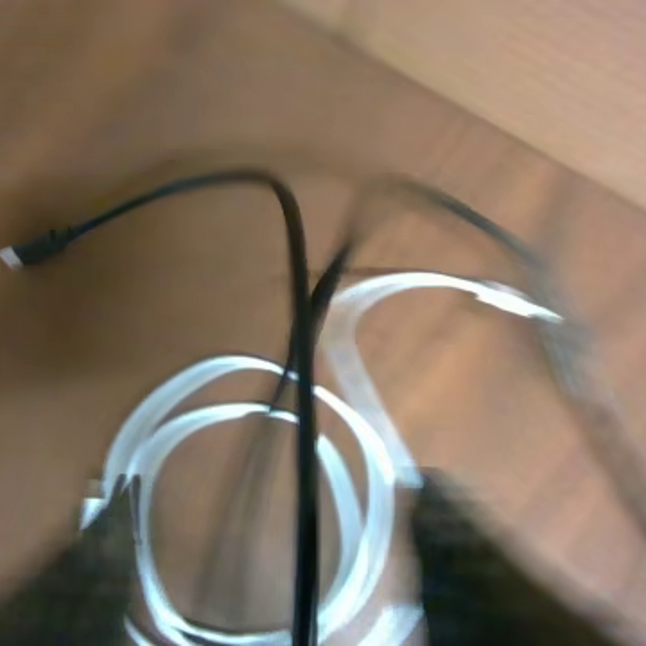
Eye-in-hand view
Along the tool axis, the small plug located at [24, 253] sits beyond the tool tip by 16.2 cm.
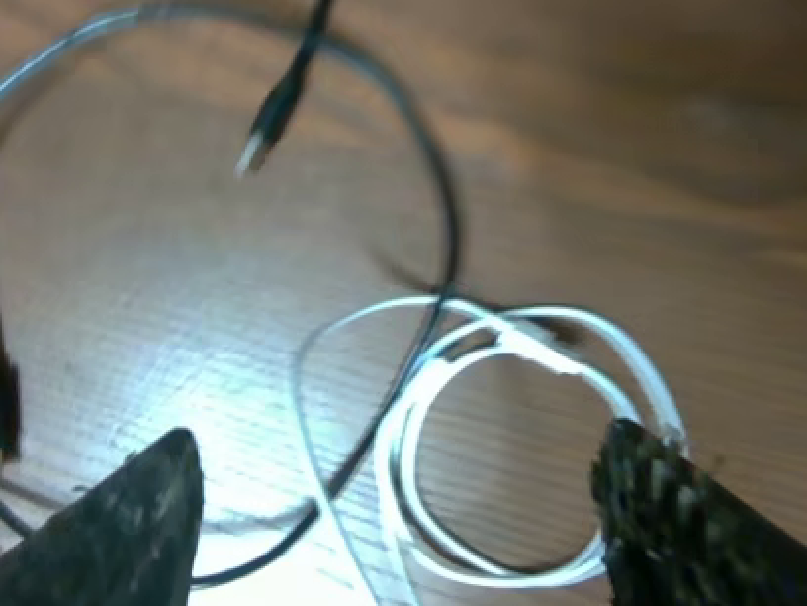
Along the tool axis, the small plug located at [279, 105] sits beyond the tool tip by 17.1 cm.
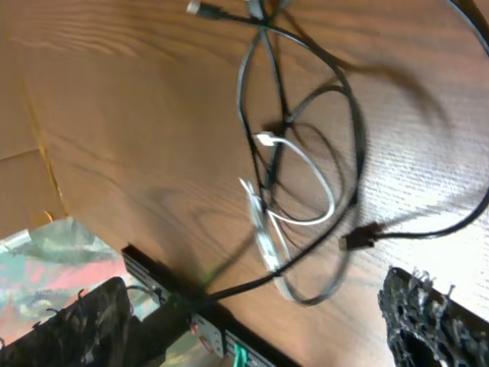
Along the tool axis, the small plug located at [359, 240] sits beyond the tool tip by 18.3 cm.
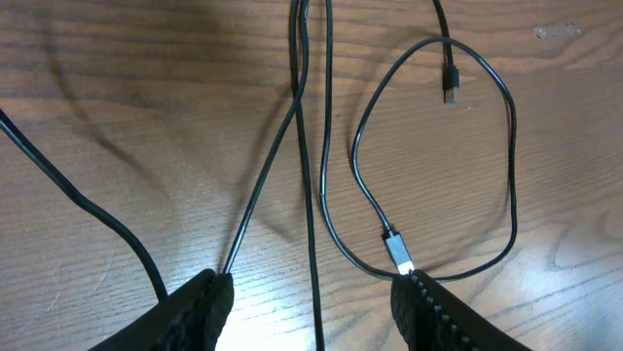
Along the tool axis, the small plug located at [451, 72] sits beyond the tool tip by 23.8 cm.
